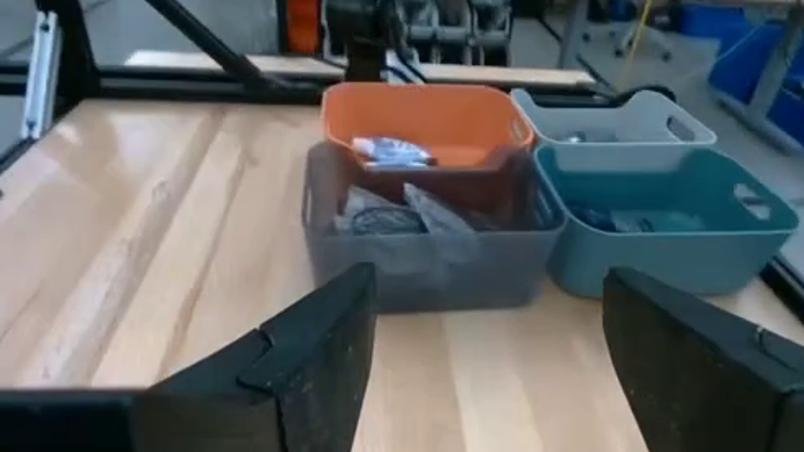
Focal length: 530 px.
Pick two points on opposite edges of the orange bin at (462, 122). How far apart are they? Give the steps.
Real span ≈ 21.3 cm
Edge pixels: (324, 121), (530, 128)
Span in pixels = √((530 − 324)² + (128 − 121)²) = 206 px
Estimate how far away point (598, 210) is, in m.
0.528
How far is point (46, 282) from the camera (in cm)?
40.2
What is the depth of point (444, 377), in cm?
36.3
